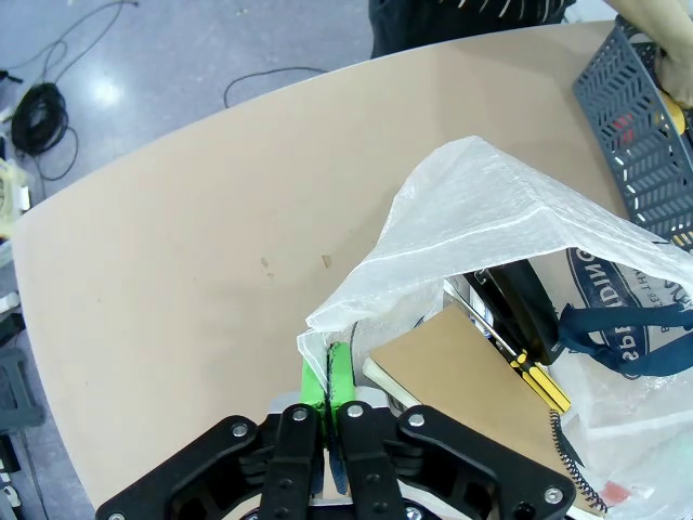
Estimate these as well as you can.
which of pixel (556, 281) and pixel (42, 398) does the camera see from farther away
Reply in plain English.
For pixel (556, 281) versus pixel (42, 398), the deeper object is pixel (42, 398).
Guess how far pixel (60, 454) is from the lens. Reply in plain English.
In this image, the depth of pixel (60, 454) is roughly 1.33 m.
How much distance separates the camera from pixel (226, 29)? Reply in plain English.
Pixel (226, 29) appears at a camera distance of 1.39 m.
